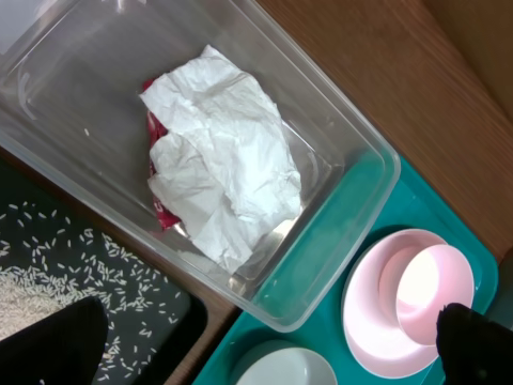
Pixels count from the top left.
1. Before grasping the pale pink plate at column 392, row 357, should you move the gripper right? Return a boolean.
true
2. What's the remaining forward stroke to the white napkin at column 226, row 181 in centimeters?
20.8
3. Exercise: find the lateral displacement from the fingertips to the white napkin at column 226, row 181. Measure in centimeters. Count right as positive.
-4.2
4. If the hand keeps moving straight where it points, how far until the fingertips are level with the pale pink plate at column 392, row 357 in centimeters?
23.5
5. Up or down in the image to point at the pale pink plate at column 392, row 357?
down
